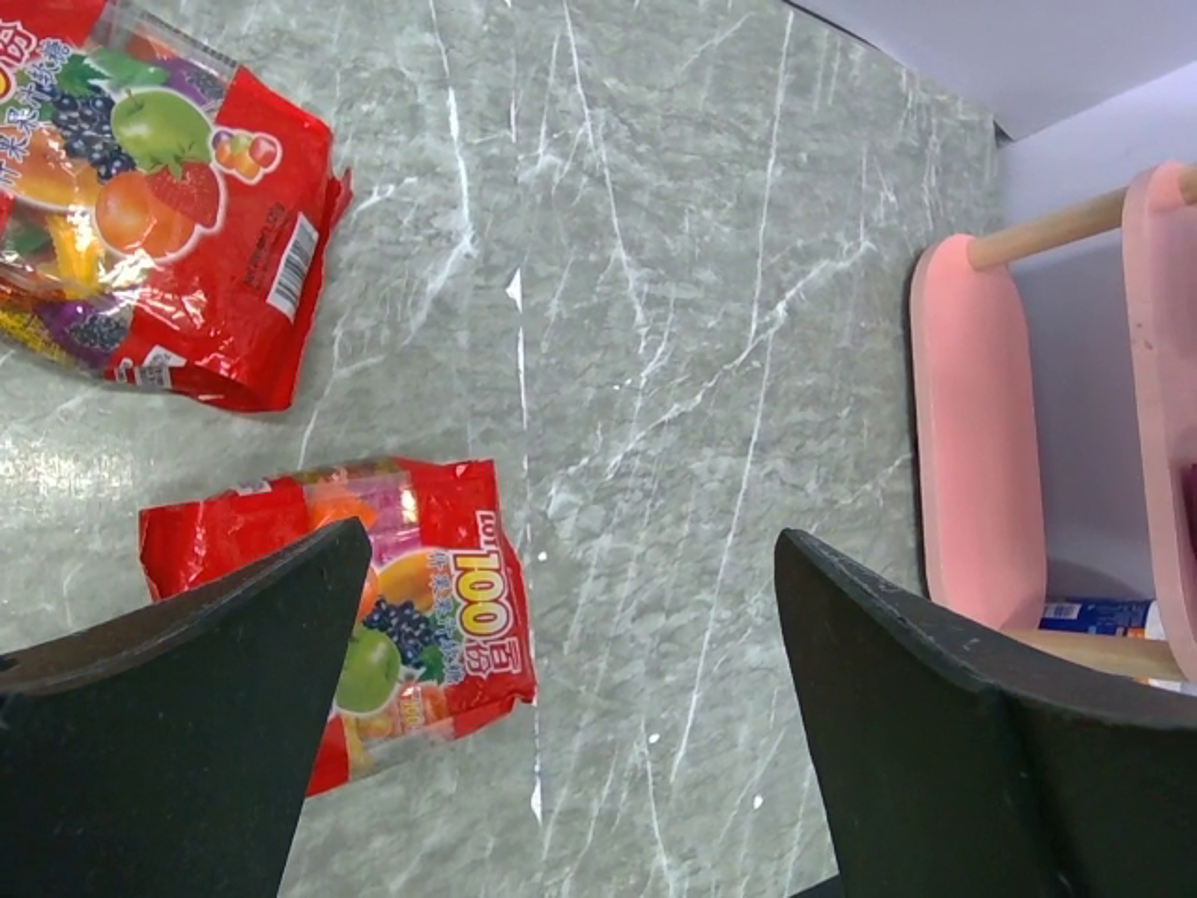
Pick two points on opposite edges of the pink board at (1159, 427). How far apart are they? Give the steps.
Physical size ≈ 31.9 cm
Endpoints: (1159, 167), (1159, 610)
Size in pixels = 610 − 167 = 443 px
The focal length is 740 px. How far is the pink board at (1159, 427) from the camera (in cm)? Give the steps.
Depth = focal length × physical size / size in pixels = 740 × 31.9 / 443 = 53.3 cm
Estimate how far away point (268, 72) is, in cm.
37.9
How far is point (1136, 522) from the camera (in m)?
0.719
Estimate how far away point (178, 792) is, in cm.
8.5
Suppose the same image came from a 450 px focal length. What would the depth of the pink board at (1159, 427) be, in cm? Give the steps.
Depth = focal length × physical size / size in pixels = 450 × 31.9 / 443 = 32.4 cm
